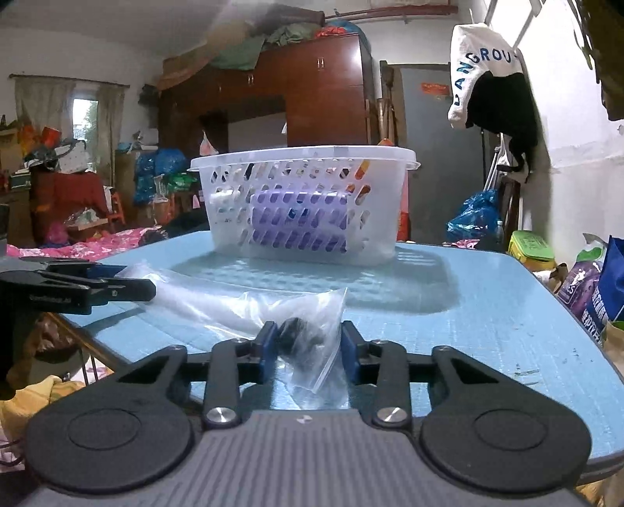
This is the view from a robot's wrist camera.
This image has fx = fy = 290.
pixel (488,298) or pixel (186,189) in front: Pixel (488,298).
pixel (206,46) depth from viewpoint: 2.68 meters.
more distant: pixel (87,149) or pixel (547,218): Pixel (87,149).
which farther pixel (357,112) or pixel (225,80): Pixel (225,80).
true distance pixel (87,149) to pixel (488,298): 4.04 meters.
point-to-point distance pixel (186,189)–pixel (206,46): 1.85 meters.
